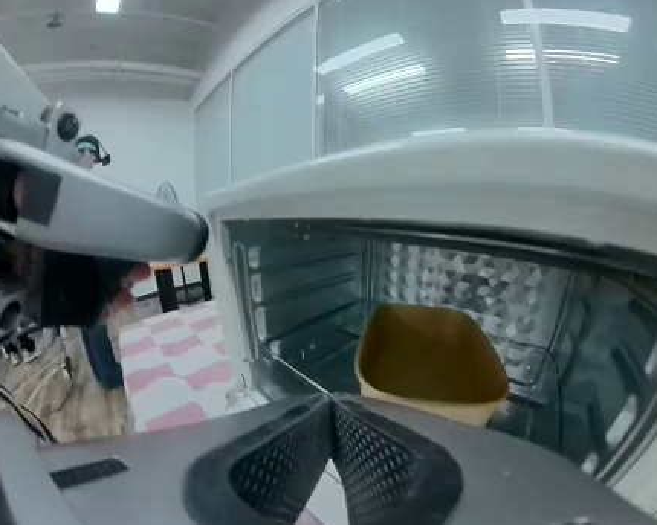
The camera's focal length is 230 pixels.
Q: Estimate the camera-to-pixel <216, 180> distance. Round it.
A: 221 centimetres from the camera.
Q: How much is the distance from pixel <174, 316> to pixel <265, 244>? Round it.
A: The distance is about 47 centimetres.
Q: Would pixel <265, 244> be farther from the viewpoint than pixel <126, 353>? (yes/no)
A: No.
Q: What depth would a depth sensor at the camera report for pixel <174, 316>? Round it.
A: 54 centimetres from the camera.
